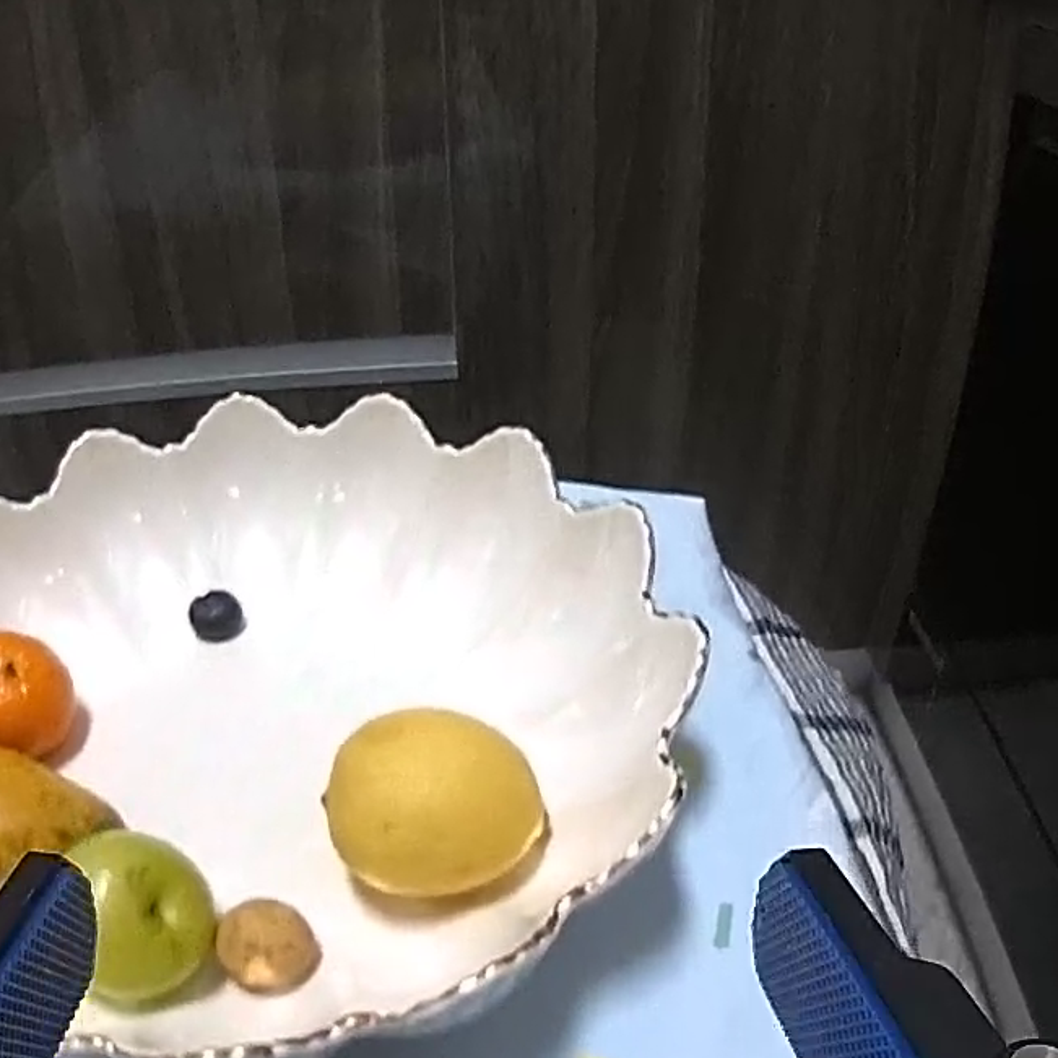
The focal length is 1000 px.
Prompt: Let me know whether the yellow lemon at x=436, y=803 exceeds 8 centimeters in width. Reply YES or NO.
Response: NO

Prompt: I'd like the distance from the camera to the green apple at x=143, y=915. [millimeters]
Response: 247 millimeters, roughly.

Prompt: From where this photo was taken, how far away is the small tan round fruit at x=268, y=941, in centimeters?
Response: 26.0 centimeters from the camera.

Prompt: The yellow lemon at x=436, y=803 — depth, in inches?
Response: I'd say 10.4 inches.

